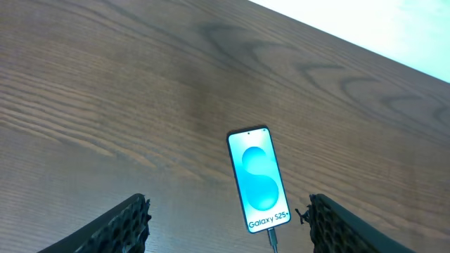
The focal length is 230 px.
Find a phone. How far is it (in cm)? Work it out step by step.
Pixel: (249, 140)
Opposite edges: (247, 128), (269, 227)
Span in the image = √((269 - 247)² + (227 - 128)²) = 101 px
Actual span ≈ 16.0 cm
Distance from the camera = focal length · actual span / span in the image = 230 · 16.0 / 101 = 36.4 cm
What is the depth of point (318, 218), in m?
0.087
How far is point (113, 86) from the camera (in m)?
0.350
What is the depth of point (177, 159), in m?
0.350
